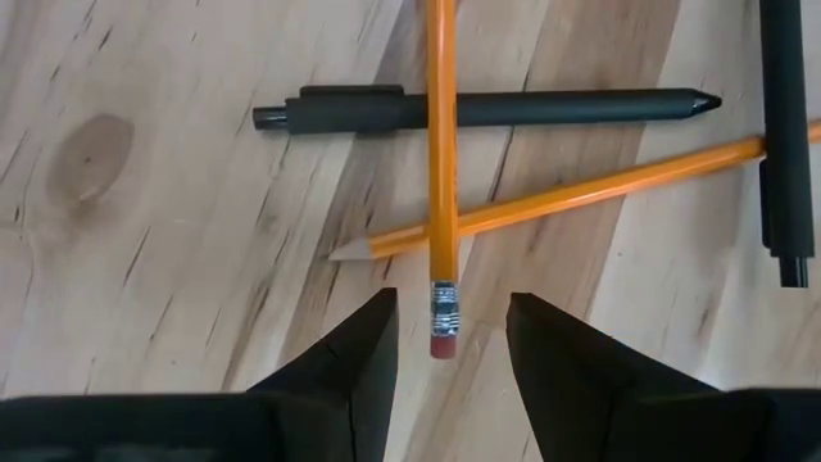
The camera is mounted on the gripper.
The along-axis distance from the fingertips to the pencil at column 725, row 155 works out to 3.8 centimeters.
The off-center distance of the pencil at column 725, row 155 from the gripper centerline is 8.9 centimeters to the right.
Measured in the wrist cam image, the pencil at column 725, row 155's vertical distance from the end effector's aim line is 3.1 centimeters up.
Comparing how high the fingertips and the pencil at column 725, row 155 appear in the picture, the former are lower.
